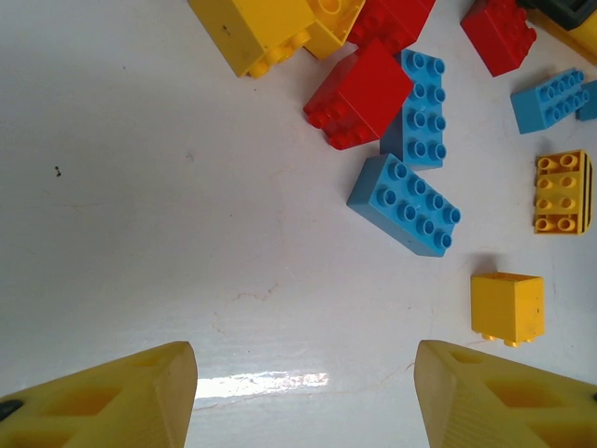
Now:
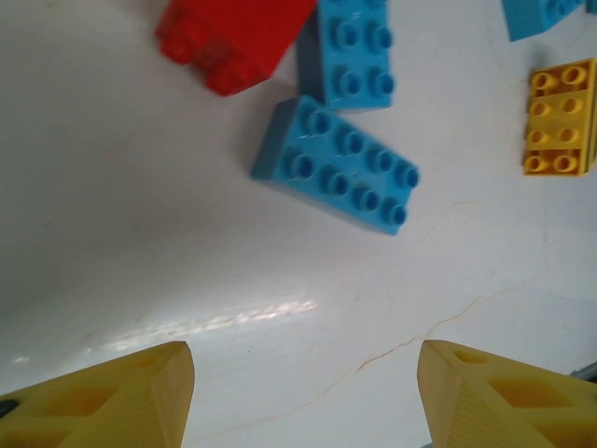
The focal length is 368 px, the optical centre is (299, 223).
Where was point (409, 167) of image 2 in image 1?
[453, 209]
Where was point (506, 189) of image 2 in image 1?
[520, 243]
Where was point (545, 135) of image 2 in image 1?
[549, 203]
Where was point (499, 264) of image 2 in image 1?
hidden
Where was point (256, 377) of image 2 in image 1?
[337, 354]
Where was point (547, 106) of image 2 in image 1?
[549, 182]
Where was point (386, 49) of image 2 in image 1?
[441, 130]
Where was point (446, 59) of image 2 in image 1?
[475, 141]
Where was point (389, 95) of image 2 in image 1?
[442, 159]
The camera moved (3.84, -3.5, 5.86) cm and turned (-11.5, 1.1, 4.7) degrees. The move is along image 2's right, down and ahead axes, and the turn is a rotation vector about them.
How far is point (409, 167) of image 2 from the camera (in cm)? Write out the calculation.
Match in image 1: (453, 209)
Lens distortion: small
Corrected for the turn = (453, 209) rotated by (11.5, -1.1, -4.7) degrees = (445, 121)
Disparity in y = 121 − 167 = -46 px
Pixels from centre = 121 − 223 = -102 px
Depth = (focal length × move down − pixels from centre × move ahead) / disparity = (368 × (-3.5) − (-102) × 5.86) / (-46) = (-1288 − (-597.72)) / (-46) = -690.28 / (-46) = 15.0 cm
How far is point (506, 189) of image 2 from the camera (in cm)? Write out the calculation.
Match in image 1: (520, 243)
Lens distortion: small
Corrected for the turn = (520, 243) rotated by (11.5, -1.1, -4.7) degrees = (511, 151)
Disparity in y = 151 − 189 = -38 px
Pixels from centre = 151 − 223 = -72 px
Depth = (focal length × move down − pixels from centre × move ahead) / disparity = (368 × (-3.5) − (-72) × 5.86) / (-38) = (-1288 − (-421.92)) / (-38) = -866.08 / (-38) = 22.8 cm
